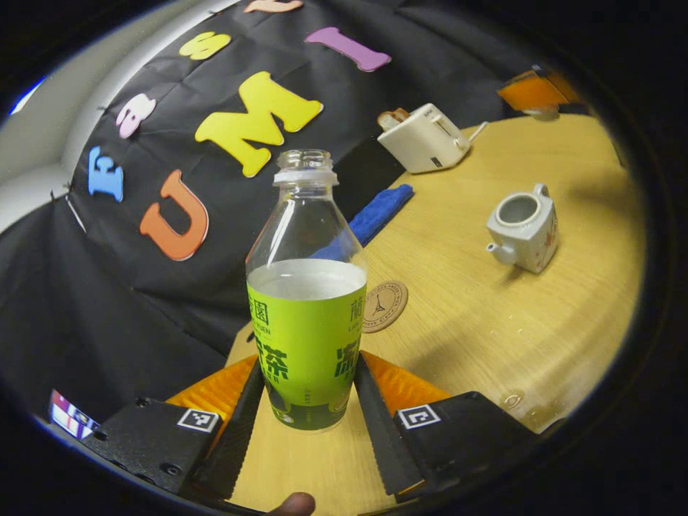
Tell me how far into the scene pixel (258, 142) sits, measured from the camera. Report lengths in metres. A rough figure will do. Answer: About 0.52 metres
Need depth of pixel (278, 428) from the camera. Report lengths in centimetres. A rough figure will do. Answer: About 21 centimetres
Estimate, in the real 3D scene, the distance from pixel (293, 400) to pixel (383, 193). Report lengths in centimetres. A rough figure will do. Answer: About 53 centimetres
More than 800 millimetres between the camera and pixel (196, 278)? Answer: No
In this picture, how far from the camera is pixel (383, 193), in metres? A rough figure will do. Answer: About 0.54 metres
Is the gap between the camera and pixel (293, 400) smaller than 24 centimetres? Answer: Yes
